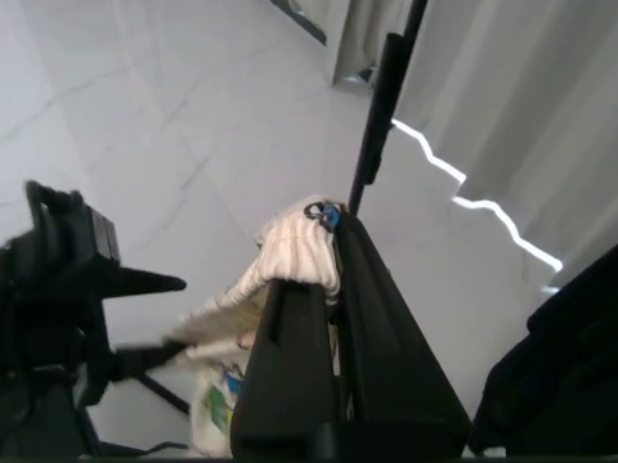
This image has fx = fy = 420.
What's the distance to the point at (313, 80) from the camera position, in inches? 73.1 inches
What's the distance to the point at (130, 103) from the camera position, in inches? 63.9 inches
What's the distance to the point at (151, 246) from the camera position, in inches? 47.8 inches
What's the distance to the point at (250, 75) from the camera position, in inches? 72.6 inches
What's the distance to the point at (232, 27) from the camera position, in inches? 82.9 inches
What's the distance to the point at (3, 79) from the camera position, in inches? 64.0 inches
